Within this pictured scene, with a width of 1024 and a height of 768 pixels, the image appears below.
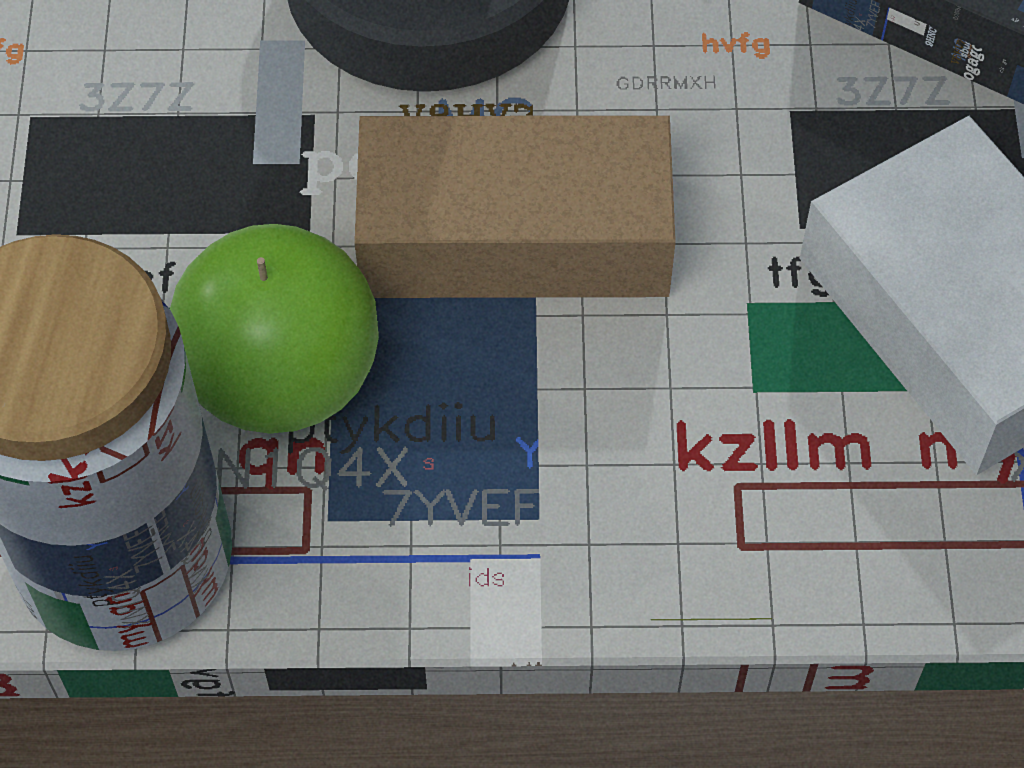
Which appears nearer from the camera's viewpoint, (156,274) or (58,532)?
(58,532)

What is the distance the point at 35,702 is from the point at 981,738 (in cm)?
63.5

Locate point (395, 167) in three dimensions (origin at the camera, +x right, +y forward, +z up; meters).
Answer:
(-0.040, 0.777, 0.075)

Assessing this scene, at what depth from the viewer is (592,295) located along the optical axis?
79.2 cm

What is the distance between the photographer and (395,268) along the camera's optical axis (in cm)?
77.7

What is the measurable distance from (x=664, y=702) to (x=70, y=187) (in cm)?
79.5

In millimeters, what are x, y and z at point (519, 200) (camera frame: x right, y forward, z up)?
(3, 770, 63)

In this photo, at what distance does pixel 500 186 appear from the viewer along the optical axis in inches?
30.42

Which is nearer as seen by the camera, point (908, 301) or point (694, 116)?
point (908, 301)

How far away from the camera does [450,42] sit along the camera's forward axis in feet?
2.652

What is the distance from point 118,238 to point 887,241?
27.3 centimetres

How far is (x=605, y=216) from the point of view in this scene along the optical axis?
2.515ft

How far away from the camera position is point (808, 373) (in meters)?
0.779

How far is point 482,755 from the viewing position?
1493mm

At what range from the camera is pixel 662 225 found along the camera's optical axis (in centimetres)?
76.5

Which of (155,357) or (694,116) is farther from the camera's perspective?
(694,116)

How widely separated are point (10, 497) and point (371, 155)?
207 mm
